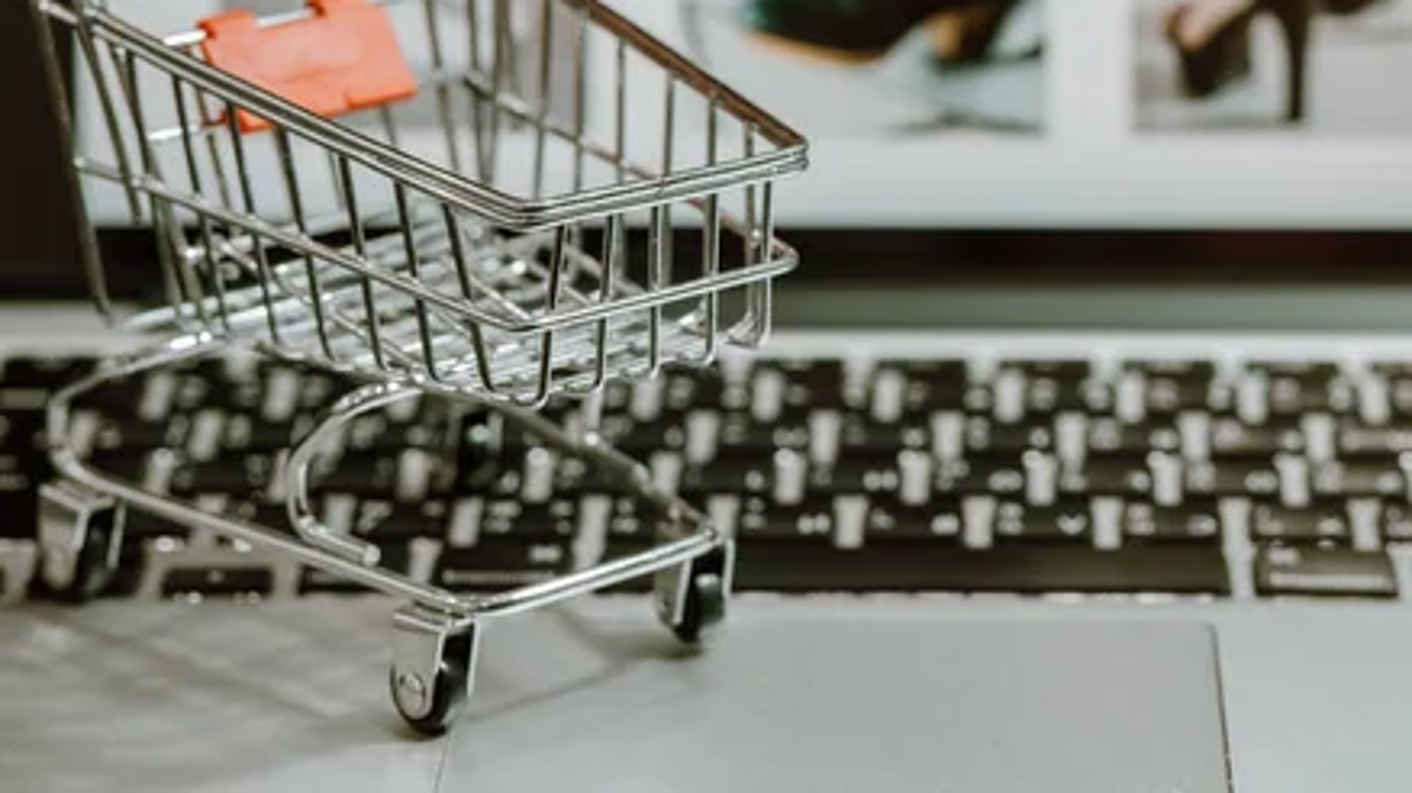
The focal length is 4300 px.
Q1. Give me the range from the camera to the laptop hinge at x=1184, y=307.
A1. Approximately 81.0 cm

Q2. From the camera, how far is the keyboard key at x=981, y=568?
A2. Approximately 70.9 cm

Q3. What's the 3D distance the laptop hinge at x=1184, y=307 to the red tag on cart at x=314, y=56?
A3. Approximately 18.7 cm

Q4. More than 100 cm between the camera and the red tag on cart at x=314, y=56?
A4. No

